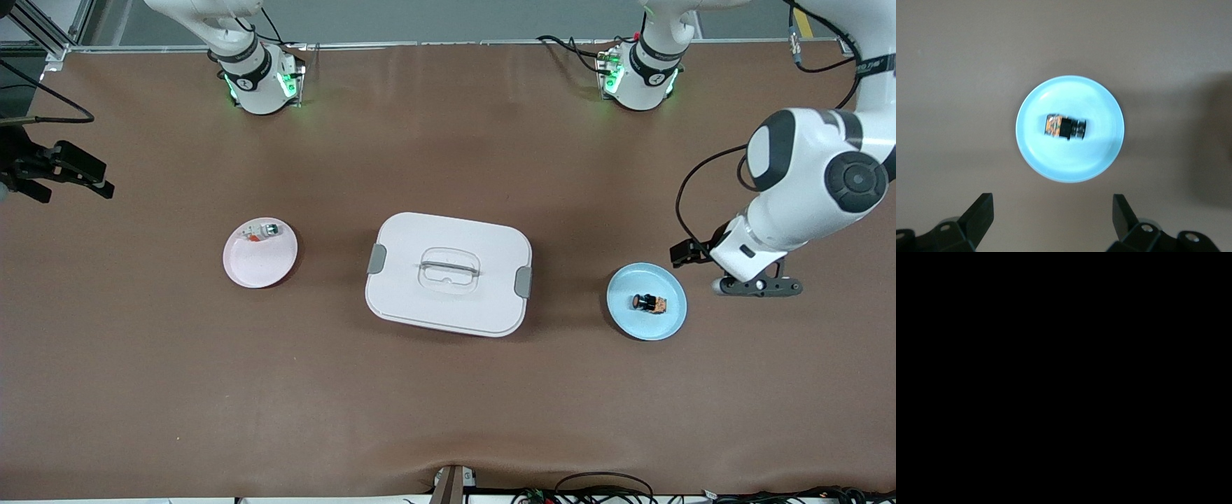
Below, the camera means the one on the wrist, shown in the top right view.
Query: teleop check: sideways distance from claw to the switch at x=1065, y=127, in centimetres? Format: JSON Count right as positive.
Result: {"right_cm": 0.9}
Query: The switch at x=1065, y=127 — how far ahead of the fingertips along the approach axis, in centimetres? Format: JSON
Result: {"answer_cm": 17.4}
